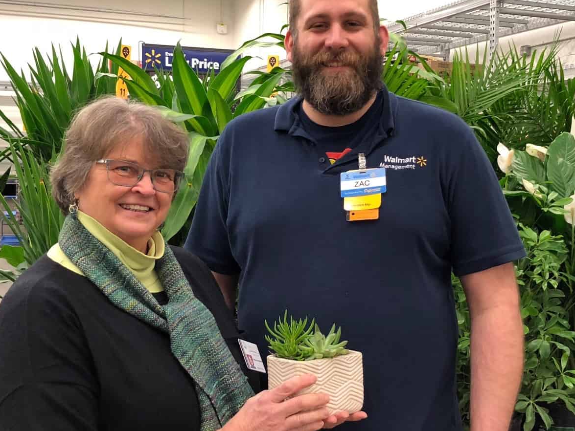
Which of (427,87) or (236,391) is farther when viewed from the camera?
(427,87)

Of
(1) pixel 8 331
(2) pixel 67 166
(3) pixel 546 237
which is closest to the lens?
(1) pixel 8 331

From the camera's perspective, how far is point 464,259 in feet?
3.85

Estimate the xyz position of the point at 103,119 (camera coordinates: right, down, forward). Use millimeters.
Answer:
(-266, -139, 1041)

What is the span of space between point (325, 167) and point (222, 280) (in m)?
0.34

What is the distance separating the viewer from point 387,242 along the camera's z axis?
1.14 meters

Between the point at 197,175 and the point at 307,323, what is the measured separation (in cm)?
75

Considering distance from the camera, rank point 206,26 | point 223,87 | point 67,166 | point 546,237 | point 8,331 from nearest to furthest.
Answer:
point 8,331
point 67,166
point 546,237
point 223,87
point 206,26

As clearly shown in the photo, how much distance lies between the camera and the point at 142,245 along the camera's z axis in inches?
42.0

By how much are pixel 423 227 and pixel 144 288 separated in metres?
0.45

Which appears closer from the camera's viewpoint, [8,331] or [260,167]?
[8,331]

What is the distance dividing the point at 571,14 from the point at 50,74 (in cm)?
401

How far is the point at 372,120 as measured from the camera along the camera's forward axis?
1222 mm

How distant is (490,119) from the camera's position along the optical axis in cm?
230

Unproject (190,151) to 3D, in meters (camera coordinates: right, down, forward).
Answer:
(-0.22, -0.15, 1.66)

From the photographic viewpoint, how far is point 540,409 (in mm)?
1507

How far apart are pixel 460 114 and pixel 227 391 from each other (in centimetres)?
130

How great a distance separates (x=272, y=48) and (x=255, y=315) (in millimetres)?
7893

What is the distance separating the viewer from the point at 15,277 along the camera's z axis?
2.00 meters

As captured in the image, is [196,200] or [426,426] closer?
[426,426]

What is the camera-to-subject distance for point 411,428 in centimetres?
113

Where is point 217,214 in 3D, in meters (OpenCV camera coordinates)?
(-0.13, 0.00, 1.33)

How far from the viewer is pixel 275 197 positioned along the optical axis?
1.19 metres
